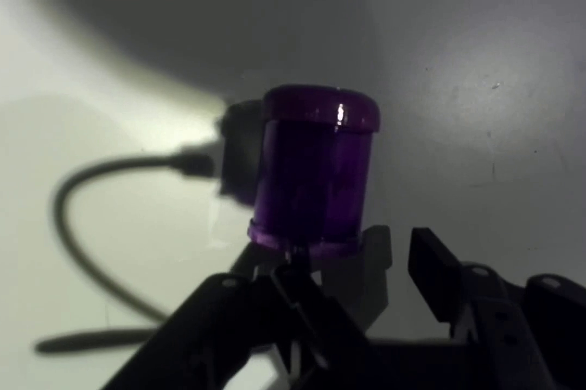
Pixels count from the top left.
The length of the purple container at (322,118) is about 6 cm.
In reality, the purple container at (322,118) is 4 cm wide.
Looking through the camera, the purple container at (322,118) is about 13 cm away.
